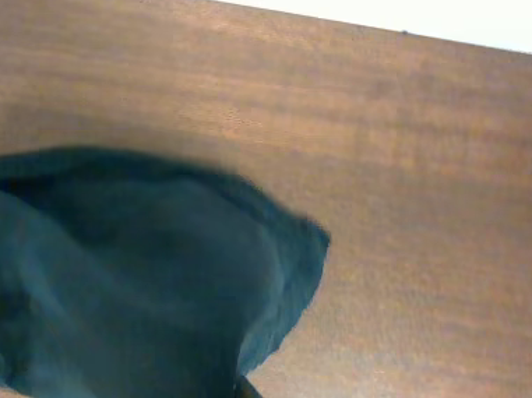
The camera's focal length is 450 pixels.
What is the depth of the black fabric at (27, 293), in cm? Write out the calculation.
Real size ≈ 22.0 cm
Opposite edges: (2, 384), (68, 148)
Apparent size = √((68 - 2)² + (384 - 148)²) = 245 px
Depth = focal length × real size / apparent size = 450 × 22.0 / 245 = 40.4 cm
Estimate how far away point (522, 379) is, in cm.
40.6
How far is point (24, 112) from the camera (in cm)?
43.7
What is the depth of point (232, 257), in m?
0.397
